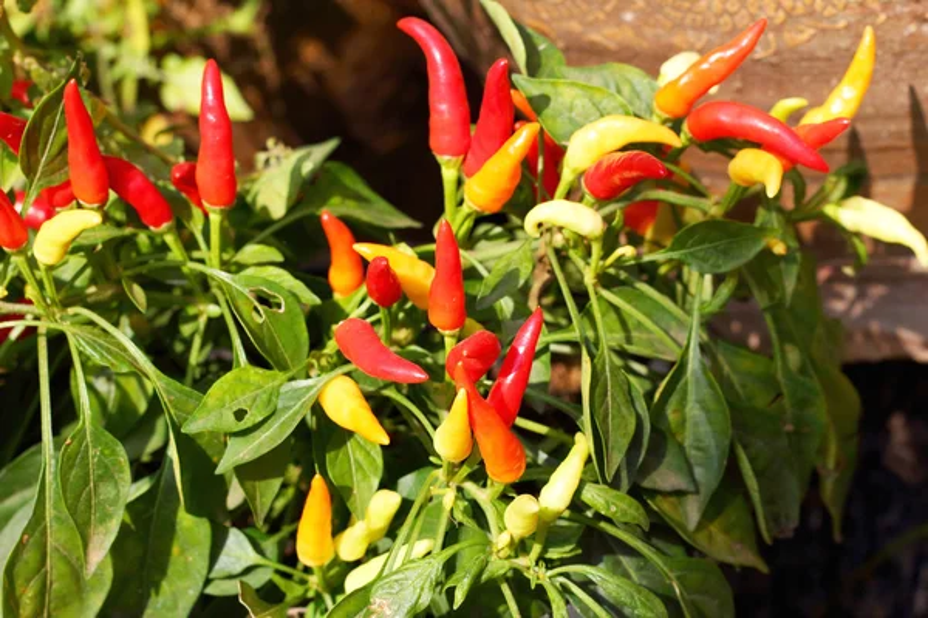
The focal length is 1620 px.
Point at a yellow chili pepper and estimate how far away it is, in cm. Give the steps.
Location: (608, 142)
Edges: (565, 161), (662, 125)
Span in the image = √((662 − 565)² + (161 − 125)²) = 103 px
True span ≈ 2.7 cm
Depth = focal length × true span / span in the image = 1620 × 2.7 / 103 = 42.5 cm
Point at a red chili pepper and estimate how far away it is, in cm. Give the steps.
Location: (215, 142)
Edges: (211, 61), (218, 207)
Span in the image = √((218 − 211)² + (207 − 61)²) = 146 px
True span ≈ 3.9 cm
Depth = focal length × true span / span in the image = 1620 × 3.9 / 146 = 43.3 cm
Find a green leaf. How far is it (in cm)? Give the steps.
Location: (695, 421)
Edges: (698, 522), (701, 278)
Span in the image = √((701 − 698)² + (522 − 278)²) = 244 px
True span ≈ 6.5 cm
Depth = focal length × true span / span in the image = 1620 × 6.5 / 244 = 43.2 cm
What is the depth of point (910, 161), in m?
0.538
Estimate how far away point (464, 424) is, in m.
0.381
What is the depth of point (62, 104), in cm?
41.2
